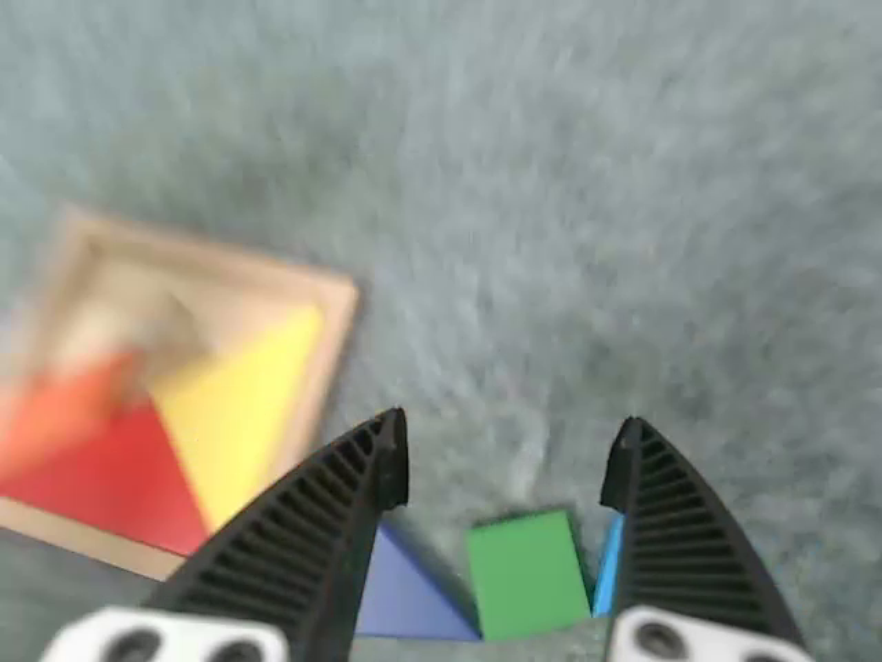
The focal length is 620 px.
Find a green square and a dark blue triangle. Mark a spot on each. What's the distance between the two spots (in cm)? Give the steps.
Green square: at (524, 571), depth ≈ 22.0 cm
Dark blue triangle: at (401, 597), depth ≈ 22.4 cm
Gap in the image plane ≈ 4.5 cm
Depth gap = 22.4 − 22.0 = 0.4 cm
Straight-line distance = √(gap in the image plane² + depth gap²) = √(4.5² + 0.4²) = 4.5 cm
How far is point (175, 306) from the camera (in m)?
0.26
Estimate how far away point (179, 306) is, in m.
0.26
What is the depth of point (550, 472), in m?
0.23
